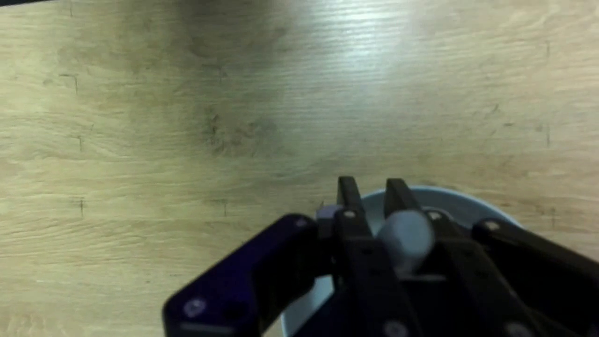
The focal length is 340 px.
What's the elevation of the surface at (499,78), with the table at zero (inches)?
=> Measured up from the table, the surface at (499,78) is at 0.0 inches.
